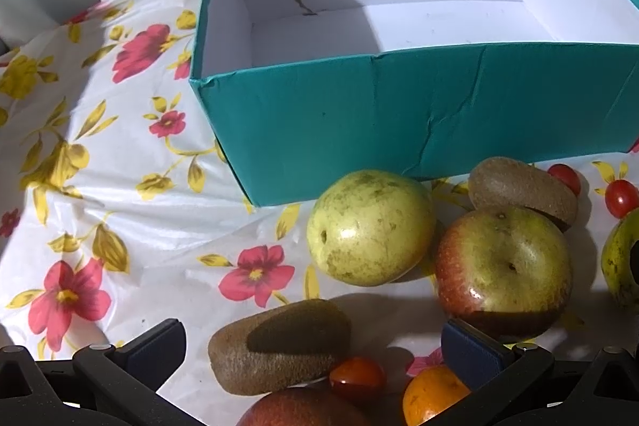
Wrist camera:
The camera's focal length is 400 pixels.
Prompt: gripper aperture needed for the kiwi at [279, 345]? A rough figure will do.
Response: 38 mm

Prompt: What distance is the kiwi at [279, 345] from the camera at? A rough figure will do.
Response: 174 mm

